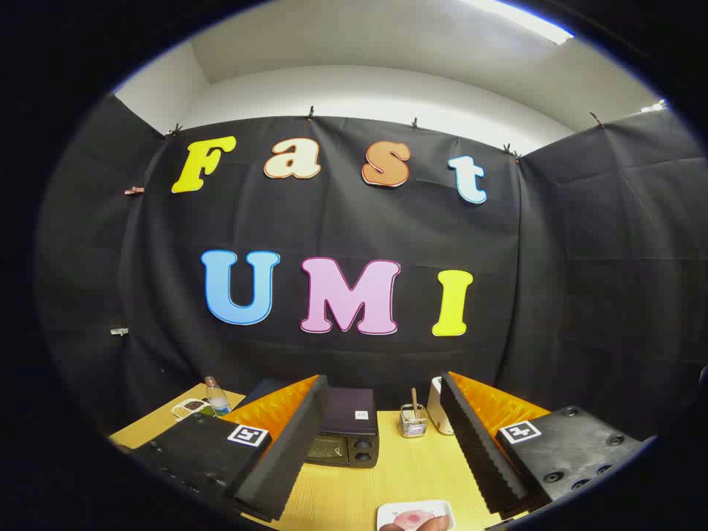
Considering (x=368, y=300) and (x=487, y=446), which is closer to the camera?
(x=487, y=446)

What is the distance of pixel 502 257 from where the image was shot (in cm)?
91.8

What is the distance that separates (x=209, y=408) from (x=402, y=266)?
0.96 m

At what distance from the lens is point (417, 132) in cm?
94.6

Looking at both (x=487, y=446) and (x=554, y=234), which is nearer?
(x=487, y=446)

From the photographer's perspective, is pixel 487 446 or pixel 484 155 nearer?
pixel 487 446

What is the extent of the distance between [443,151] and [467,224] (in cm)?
41.7

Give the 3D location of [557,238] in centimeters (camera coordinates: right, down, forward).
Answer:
(84.5, -14.5, 74.5)

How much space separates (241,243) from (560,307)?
1.28 meters

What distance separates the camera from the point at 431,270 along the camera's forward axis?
2.901 ft

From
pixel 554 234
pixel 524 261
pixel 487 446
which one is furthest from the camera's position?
pixel 524 261

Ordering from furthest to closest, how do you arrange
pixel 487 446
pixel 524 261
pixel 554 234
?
pixel 524 261 → pixel 554 234 → pixel 487 446

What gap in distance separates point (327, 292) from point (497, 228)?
2.614 ft

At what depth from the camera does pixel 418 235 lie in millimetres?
894

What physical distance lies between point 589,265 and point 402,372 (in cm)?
88.4

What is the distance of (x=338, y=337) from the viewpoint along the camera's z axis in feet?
2.75

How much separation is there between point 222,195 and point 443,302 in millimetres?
1017

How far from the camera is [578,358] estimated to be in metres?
0.54

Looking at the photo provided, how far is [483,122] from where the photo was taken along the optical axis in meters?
1.00

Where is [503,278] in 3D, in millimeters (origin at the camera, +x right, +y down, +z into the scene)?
(647, 60, 911)

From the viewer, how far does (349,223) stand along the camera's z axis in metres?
0.88

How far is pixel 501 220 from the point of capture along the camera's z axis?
94.3cm

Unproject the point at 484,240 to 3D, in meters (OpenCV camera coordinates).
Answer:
(0.555, -0.131, 0.922)
